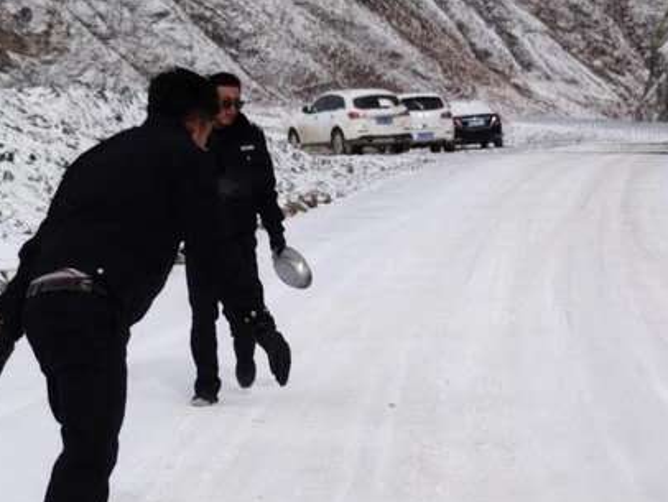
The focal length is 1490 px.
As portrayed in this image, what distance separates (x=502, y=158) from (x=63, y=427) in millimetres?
25926

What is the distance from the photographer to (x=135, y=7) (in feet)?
180

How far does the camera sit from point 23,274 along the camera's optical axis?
15.9 ft

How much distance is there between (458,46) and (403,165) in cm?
3991

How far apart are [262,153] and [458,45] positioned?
62.3 m

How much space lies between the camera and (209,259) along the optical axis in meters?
5.16

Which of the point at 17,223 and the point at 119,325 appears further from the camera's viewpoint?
the point at 17,223

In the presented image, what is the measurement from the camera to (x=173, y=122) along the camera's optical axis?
5.10 meters

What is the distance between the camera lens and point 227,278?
528 centimetres

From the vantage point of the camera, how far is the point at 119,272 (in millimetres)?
4755

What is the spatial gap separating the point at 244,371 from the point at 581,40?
72915 millimetres

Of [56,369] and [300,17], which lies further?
[300,17]

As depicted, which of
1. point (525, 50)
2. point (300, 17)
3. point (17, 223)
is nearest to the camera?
point (17, 223)

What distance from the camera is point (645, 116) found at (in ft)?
207

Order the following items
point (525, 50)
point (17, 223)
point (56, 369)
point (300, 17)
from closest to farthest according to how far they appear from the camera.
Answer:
point (56, 369)
point (17, 223)
point (300, 17)
point (525, 50)

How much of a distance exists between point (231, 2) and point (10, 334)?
179 feet

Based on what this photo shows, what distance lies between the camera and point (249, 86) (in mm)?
56409

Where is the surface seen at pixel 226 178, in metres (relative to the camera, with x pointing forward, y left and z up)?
(8.94, 0.64, 0.43)

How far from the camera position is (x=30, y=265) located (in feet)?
15.8

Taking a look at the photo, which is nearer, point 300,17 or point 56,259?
point 56,259

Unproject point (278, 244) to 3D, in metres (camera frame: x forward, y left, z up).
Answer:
(8.85, 0.32, 0.04)

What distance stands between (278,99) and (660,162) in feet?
96.4

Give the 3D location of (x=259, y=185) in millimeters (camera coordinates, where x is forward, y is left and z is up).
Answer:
(9063, 449, 396)
